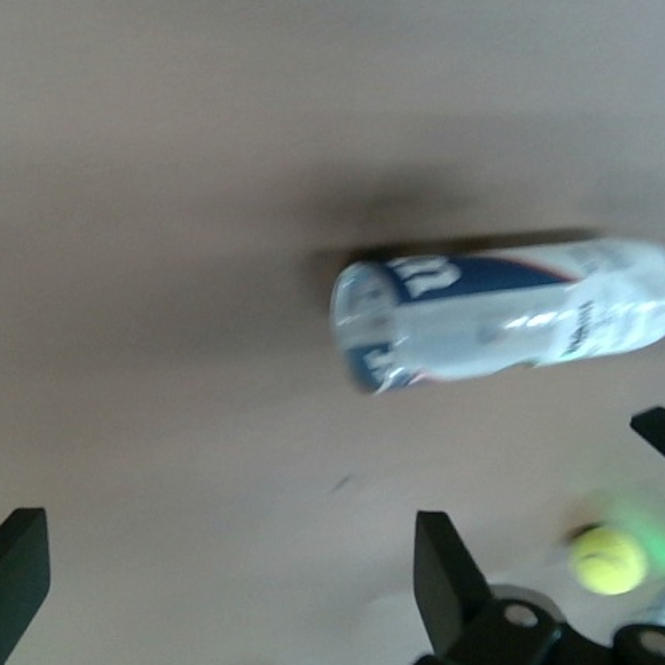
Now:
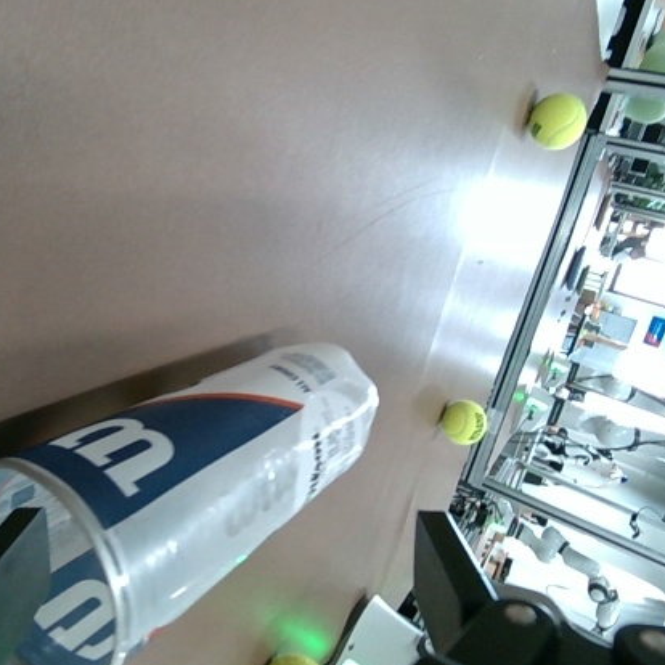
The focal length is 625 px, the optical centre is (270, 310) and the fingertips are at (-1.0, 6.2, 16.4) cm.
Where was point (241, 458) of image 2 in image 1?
[506, 302]
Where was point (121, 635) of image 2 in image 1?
[392, 368]
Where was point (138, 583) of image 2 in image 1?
[408, 345]
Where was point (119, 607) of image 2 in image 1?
[394, 354]
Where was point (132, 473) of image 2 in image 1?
[421, 285]
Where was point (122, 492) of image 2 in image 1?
[410, 294]
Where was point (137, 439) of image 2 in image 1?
[438, 267]
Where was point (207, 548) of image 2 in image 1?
[460, 343]
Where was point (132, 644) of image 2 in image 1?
[396, 373]
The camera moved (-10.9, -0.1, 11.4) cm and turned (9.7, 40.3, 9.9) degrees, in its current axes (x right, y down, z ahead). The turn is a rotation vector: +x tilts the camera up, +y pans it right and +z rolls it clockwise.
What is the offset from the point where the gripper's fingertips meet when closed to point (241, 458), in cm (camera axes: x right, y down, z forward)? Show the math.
Same point in image 1: (506, 302)
Lens distortion: small
Corrected for the turn = (506, 302) rotated by (-9.7, -40.3, -9.9) degrees = (53, 411)
Disparity in x = 53 - 241 = -188 px
Pixels from centre = 53 - 270 = -217 px
Depth = (focal length * move right - pixels from centre * move ahead) / disparity = (625 * (-10.9) - (-217) * 11.4) / (-188) = (-6812.5 - (-2473.8)) / (-188) = -4338.7 / (-188) = 23.1 cm
Right of the camera = (x - centre x) * depth / focal length = (241 - 270) * 23.1 / 625 = -1.1 cm
Down from the camera = (y - centre y) * depth / focal length = (458 - 310) * 23.1 / 625 = 5.5 cm
From the fingertips = (right, down, depth) - fingertips = (-1.1, 5.5, 23.1) - (-1.0, 6.2, 16.4) = (-0.1, -0.7, 6.7) cm
Is that point where the fingertips would close? no
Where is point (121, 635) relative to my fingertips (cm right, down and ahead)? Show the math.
Same point in image 1: (392, 368)
Lens distortion: small
Corrected for the turn = (392, 368) rotated by (-9.7, -40.3, -9.9) degrees = (-61, 513)
Disparity in x = -61 - 121 = -182 px
Pixels from centre = -61 - 270 = -331 px
Depth = (focal length * move right - pixels from centre * move ahead) / disparity = (625 * (-10.9) - (-331) * 11.4) / (-182) = (-6812.5 - (-3773.4)) / (-182) = -3039.1 / (-182) = 16.7 cm
Right of the camera = (x - centre x) * depth / focal length = (121 - 270) * 16.7 / 625 = -4.0 cm
Down from the camera = (y - centre y) * depth / focal length = (635 - 310) * 16.7 / 625 = 8.7 cm
From the fingertips = (right, down, depth) - fingertips = (-4.0, 8.7, 16.7) - (-1.0, 6.2, 16.4) = (-3.0, 2.5, 0.3) cm
Is that point where the fingertips would close? no
